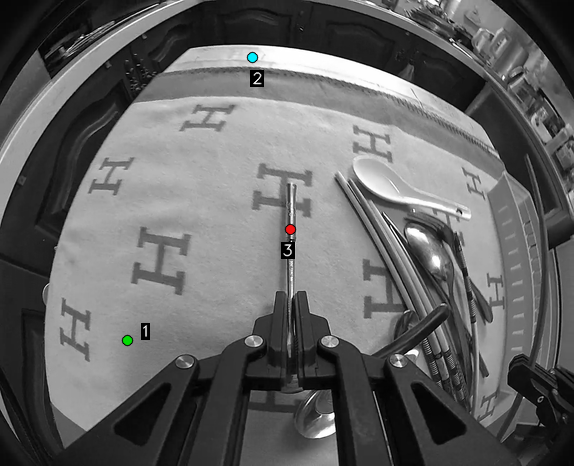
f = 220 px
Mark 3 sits 0.157m from the camera.
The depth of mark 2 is 0.253m.
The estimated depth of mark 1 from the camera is 0.119m.
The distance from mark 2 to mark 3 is 0.306m.
